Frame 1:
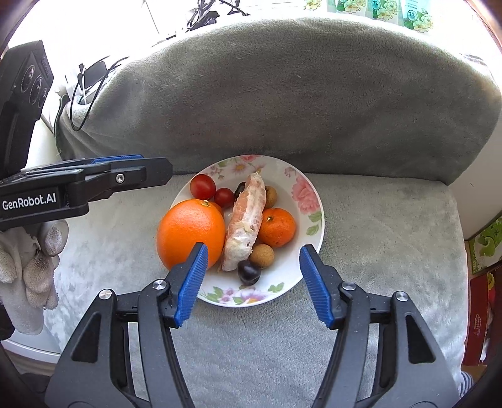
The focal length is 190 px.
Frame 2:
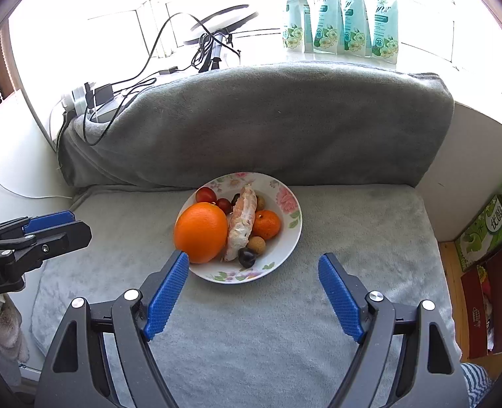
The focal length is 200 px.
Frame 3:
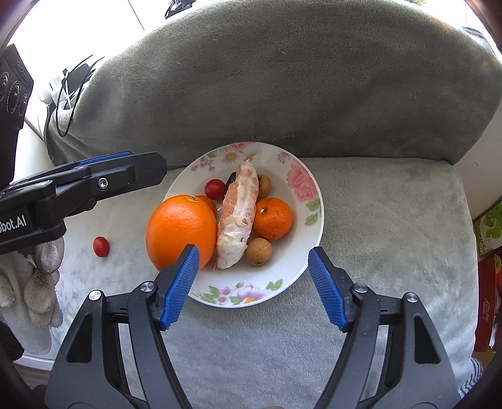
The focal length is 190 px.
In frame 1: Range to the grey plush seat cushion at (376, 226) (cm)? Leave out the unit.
18.8
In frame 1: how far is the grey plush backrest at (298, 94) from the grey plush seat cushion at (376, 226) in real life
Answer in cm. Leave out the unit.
16.6
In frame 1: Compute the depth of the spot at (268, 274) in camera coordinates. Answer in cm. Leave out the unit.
17.6
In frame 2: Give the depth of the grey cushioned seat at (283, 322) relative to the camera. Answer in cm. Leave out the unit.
20.4
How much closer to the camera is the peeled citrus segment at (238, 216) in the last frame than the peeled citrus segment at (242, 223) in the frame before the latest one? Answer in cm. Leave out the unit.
8.6
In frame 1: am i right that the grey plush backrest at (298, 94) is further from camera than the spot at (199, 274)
Yes.
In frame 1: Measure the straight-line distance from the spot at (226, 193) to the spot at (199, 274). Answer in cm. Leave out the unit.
14.2
